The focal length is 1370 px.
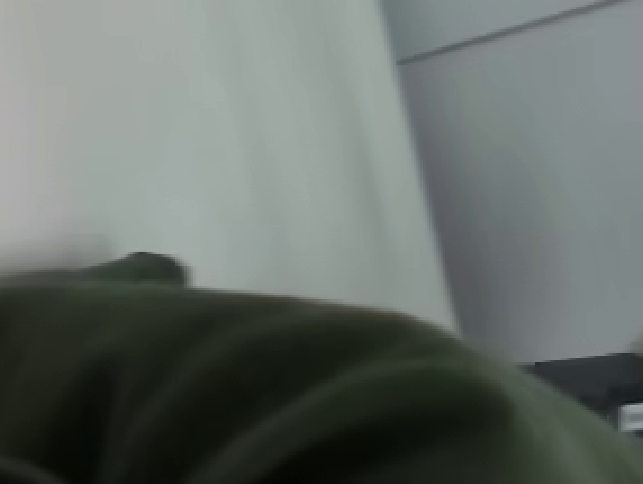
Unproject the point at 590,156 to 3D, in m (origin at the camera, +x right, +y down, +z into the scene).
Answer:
(0.169, -0.054, 0.858)

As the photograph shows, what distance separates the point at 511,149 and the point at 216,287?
0.367 meters

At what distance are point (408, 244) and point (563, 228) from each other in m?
0.117

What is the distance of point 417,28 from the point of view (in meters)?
0.887

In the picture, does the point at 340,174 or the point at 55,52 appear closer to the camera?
the point at 55,52

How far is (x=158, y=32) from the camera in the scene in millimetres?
558

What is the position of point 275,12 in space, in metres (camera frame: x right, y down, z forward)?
(-0.023, -0.117, 0.691)

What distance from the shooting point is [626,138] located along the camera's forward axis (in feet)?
2.784

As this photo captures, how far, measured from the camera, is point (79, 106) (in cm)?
48.3

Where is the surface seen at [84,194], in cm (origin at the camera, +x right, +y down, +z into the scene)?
(-8.2, -1.6, 47.4)

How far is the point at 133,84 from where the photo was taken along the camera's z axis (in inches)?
20.73

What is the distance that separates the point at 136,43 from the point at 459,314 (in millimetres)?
417

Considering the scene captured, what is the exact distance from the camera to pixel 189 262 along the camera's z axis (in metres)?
0.539

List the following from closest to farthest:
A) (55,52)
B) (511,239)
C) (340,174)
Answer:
(55,52), (340,174), (511,239)

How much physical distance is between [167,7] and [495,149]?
14.06 inches

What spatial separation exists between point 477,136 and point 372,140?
4.53 inches

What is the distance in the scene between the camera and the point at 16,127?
1.455ft

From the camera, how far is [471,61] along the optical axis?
2.880 feet

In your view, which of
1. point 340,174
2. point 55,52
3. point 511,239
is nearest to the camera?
point 55,52

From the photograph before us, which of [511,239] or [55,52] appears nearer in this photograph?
[55,52]

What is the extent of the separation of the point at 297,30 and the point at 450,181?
21.4cm

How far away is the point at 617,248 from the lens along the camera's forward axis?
33.80 inches
